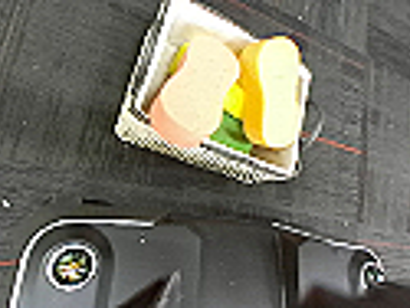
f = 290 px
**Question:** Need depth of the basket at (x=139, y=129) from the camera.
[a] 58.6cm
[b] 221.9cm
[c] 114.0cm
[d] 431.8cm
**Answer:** [a] 58.6cm

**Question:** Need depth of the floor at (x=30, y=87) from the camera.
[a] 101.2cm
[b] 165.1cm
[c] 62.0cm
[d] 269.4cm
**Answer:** [c] 62.0cm

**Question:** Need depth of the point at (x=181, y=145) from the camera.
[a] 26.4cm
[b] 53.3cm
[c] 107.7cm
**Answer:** [b] 53.3cm

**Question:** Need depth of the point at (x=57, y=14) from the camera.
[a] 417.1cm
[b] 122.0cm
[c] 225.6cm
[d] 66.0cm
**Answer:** [d] 66.0cm

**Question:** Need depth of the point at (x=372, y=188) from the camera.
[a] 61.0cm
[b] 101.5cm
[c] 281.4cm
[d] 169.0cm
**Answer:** [b] 101.5cm

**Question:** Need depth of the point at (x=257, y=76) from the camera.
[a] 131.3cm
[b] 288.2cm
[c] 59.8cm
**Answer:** [c] 59.8cm

